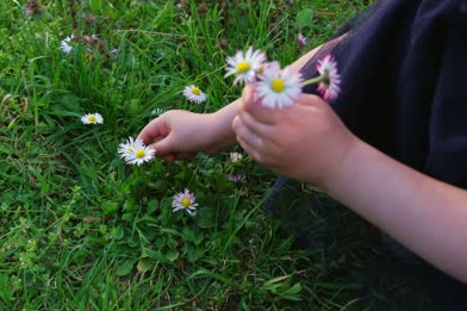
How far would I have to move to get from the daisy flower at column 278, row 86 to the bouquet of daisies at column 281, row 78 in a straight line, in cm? 0.6 centimeters
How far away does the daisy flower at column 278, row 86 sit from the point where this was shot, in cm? 65.0 centimeters
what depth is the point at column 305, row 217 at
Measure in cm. 90.4 centimeters
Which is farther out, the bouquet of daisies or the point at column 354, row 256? the point at column 354, row 256
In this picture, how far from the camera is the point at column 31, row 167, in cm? 96.8 centimeters
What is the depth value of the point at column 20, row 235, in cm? 90.9 centimeters
